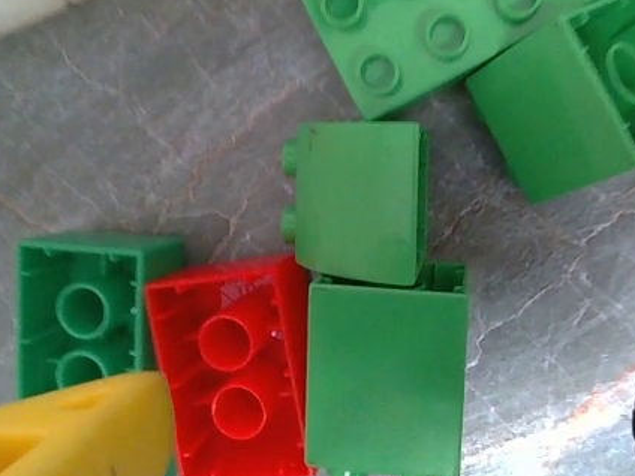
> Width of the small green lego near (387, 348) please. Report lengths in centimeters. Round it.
3 centimeters
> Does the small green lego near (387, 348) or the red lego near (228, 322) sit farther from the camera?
the red lego
